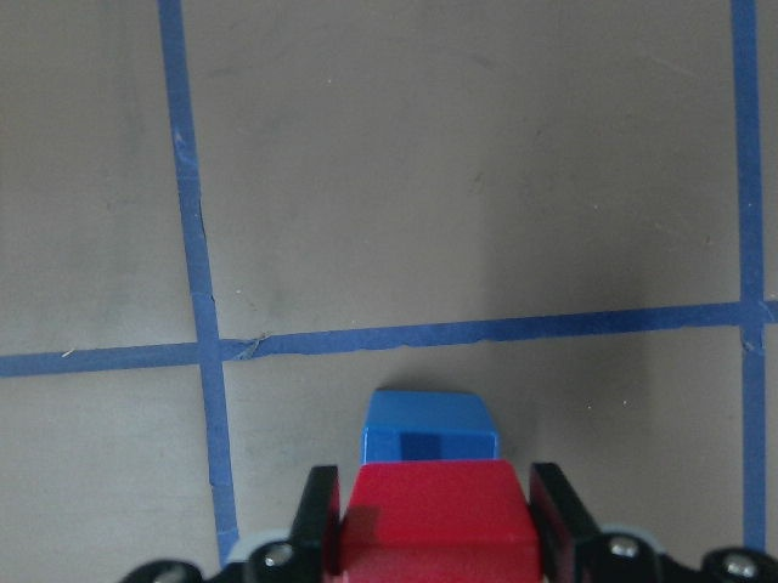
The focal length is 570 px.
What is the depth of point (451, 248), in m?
0.244
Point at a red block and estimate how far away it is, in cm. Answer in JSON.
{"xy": [439, 519], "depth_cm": 14.4}
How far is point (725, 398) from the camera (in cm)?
24.6
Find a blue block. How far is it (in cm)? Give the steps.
Position in the image: (429, 425)
Opposite edges: (362, 427), (492, 422)
Size in pixels = √((492 - 362)² + (427 - 422)²) = 130 px
Actual size ≈ 4.9 cm
Depth = focal length × actual size / size in pixels = 570 × 4.9 / 130 = 21.5 cm
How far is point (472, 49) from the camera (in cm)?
23.6
